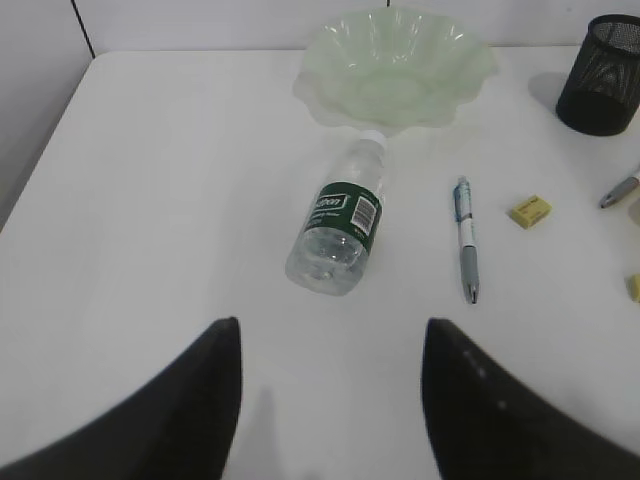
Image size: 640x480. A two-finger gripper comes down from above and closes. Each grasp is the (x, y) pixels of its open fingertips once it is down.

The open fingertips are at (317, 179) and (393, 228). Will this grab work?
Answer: Yes

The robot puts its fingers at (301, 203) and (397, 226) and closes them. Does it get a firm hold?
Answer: Yes

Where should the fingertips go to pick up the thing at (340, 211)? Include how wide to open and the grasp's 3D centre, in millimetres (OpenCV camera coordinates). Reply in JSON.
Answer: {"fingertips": [[315, 188], [395, 212]], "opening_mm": 77, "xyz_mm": [31, -20, 441]}

